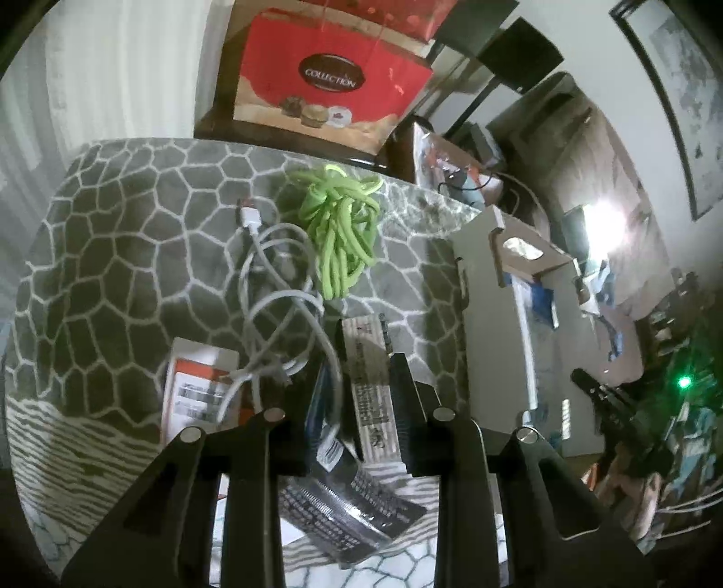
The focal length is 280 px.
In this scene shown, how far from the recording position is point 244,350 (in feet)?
0.516

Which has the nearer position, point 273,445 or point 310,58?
point 273,445

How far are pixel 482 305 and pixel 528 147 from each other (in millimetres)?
911

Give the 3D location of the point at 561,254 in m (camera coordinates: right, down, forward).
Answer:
(0.250, -0.046, 0.278)

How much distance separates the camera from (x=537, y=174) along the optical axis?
64.1cm

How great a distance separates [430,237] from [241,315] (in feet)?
0.608

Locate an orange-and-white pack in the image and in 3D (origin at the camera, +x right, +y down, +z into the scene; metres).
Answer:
[199,389], at (-0.092, 0.056, 0.135)

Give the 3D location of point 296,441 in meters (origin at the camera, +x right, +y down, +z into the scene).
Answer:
(-0.018, 0.043, 0.070)

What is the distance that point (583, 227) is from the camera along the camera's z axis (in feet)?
1.540

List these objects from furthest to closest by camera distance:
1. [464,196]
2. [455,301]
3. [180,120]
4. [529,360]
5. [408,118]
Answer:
[408,118]
[464,196]
[180,120]
[455,301]
[529,360]

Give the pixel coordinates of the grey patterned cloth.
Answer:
[113, 253]

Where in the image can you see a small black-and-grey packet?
(350, 509)

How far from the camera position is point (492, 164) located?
765 millimetres

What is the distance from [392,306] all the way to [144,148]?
262 mm

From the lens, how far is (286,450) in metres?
0.067

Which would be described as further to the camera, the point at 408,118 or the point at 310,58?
the point at 408,118

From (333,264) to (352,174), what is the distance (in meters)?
0.125

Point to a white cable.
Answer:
[282,295]

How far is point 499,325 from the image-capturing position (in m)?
0.193

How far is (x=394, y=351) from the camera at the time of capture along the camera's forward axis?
0.199 m

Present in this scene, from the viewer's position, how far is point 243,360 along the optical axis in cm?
15.5
